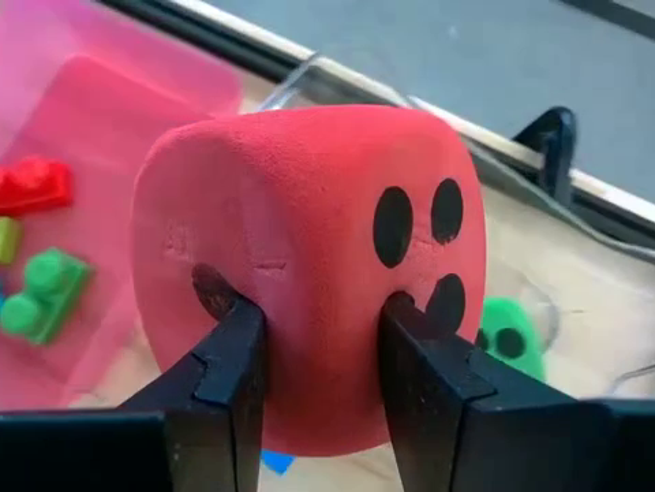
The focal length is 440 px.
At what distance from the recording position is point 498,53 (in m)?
1.28

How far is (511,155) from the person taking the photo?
1.182 ft

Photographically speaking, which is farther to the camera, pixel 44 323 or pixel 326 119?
pixel 44 323

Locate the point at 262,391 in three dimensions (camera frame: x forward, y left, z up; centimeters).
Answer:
(8.8, 1.3, -2.9)

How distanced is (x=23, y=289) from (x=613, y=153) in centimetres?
136.6

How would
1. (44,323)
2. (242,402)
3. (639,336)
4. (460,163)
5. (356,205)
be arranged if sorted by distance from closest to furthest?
(242,402) → (356,205) → (460,163) → (44,323) → (639,336)

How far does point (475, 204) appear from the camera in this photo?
5.03 inches

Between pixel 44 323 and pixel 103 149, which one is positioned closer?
pixel 44 323

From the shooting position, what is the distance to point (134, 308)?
1.046ft

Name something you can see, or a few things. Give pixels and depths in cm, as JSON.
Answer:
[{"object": "red dotted die", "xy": [314, 205], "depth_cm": 8.6}]

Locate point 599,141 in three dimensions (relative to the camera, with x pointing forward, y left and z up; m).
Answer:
(1.236, -0.714, 0.276)

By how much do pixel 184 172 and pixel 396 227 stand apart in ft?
0.16

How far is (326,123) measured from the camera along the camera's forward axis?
9.3 centimetres

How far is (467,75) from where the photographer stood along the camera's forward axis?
124.3 centimetres

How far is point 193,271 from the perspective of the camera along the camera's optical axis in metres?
0.11

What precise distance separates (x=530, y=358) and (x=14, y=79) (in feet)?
1.33

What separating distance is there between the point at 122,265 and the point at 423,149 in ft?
0.93

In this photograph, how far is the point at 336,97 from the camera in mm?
367
